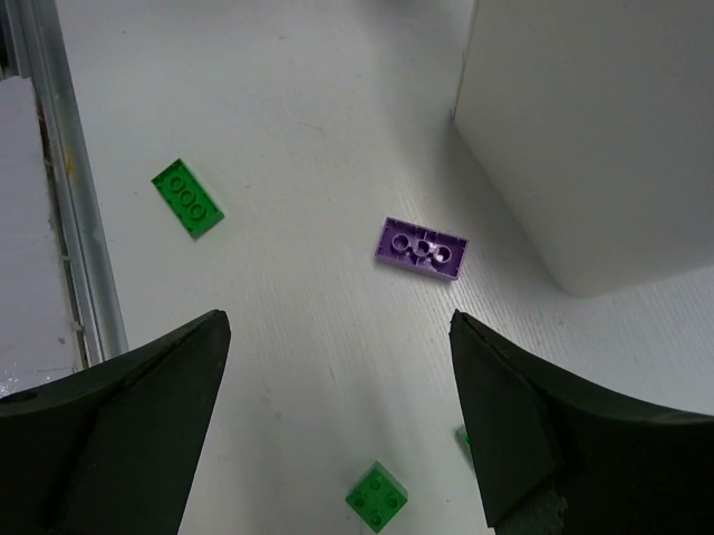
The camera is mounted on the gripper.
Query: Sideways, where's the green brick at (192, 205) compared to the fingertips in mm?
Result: left by 132 millimetres
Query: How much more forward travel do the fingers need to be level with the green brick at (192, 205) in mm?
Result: about 191 millimetres
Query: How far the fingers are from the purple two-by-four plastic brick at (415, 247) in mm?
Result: about 189 millimetres
